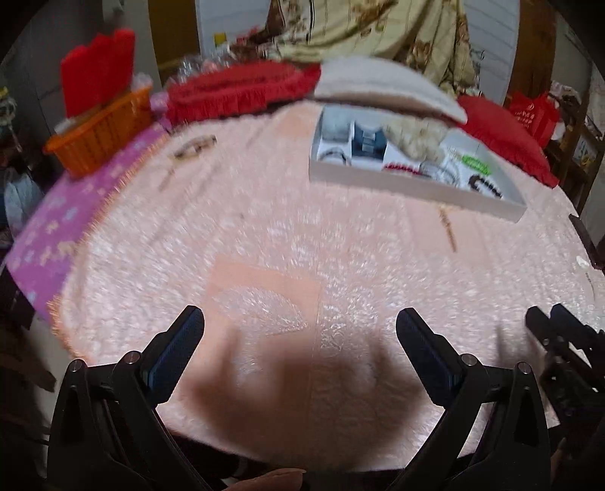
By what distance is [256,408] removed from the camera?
0.423 ft

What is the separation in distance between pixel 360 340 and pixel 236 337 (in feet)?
0.303

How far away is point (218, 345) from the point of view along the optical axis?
0.512ft

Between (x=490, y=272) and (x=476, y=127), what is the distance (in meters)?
0.472

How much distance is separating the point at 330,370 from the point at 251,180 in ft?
0.752

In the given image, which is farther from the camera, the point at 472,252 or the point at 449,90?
the point at 449,90

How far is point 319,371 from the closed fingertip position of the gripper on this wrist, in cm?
5.6

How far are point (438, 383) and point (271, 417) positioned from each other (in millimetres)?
113

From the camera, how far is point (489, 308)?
16.4 centimetres

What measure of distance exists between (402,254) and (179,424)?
239 mm

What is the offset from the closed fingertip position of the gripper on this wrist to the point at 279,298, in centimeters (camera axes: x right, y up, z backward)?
(-1.5, -0.6, -5.2)

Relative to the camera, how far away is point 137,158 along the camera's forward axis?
35.0 centimetres

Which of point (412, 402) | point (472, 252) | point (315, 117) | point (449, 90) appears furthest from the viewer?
point (449, 90)

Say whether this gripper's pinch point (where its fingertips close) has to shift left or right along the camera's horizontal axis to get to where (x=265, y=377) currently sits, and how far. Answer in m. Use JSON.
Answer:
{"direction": "left", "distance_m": 0.023}

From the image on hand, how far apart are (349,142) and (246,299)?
0.284 m

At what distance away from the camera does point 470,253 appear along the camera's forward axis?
205 mm

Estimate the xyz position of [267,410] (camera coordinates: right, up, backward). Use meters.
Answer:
(-0.022, -0.110, -0.128)

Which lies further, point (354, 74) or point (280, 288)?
point (354, 74)

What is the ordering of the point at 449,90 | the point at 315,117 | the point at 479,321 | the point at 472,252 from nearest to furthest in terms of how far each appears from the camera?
1. the point at 479,321
2. the point at 472,252
3. the point at 315,117
4. the point at 449,90

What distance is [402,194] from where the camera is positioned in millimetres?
260

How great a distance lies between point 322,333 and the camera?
16.4cm

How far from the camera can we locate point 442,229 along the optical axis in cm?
22.7

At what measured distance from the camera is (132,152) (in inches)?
14.70

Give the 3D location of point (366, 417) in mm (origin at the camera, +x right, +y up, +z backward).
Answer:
(46, -116, -123)

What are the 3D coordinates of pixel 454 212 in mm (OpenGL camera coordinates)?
(196, 44, -245)

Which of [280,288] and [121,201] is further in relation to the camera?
[121,201]

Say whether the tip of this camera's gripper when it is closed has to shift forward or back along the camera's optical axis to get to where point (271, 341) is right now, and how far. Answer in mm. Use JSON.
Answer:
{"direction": "forward", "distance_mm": 29}
